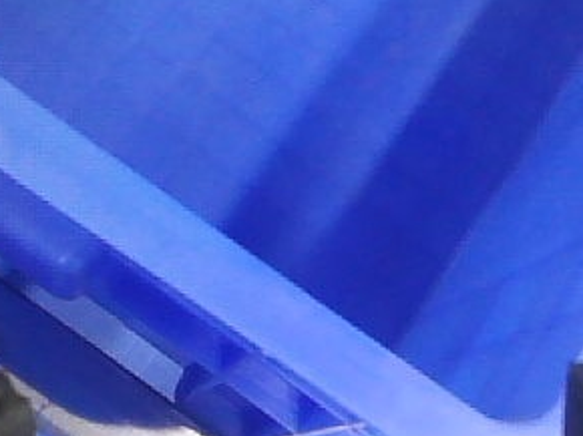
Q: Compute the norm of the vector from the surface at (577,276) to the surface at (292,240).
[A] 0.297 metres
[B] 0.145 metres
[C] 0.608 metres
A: [B] 0.145 metres
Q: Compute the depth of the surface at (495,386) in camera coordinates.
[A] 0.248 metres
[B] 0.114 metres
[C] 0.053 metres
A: [A] 0.248 metres
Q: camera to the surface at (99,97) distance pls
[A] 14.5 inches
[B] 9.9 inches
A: [A] 14.5 inches
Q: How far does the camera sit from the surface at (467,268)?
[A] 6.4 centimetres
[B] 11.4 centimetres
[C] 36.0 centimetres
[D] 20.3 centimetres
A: [C] 36.0 centimetres
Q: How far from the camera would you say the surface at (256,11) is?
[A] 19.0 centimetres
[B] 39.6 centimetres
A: [B] 39.6 centimetres
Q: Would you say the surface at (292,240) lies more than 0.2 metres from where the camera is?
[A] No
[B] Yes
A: [B] Yes
